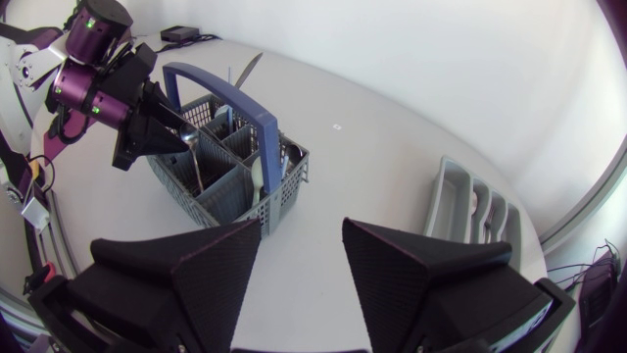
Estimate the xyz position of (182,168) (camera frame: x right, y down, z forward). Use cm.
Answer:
(-18.7, 0.4, 30.7)

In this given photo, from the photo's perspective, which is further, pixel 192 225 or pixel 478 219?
pixel 478 219

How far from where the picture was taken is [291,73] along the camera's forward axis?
69.9 centimetres

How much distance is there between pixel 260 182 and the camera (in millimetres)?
249

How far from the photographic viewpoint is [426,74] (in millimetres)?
564

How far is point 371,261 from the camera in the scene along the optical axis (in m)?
0.082

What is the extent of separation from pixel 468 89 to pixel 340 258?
1.976 feet

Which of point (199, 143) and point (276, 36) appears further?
point (276, 36)

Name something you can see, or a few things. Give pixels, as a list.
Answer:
- grey organizer (443, 200)

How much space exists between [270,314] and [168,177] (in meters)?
0.230

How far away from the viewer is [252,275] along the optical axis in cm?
28.4

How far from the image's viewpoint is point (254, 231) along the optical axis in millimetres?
116

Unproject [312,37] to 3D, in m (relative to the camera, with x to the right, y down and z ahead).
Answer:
(0.026, -0.449, 0.694)

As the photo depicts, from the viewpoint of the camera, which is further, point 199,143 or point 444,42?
point 444,42

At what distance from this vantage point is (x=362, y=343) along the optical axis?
9.04 inches

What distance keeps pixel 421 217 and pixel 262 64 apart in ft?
2.253

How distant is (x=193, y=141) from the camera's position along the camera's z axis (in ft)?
0.948

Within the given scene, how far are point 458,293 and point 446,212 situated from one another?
0.450m
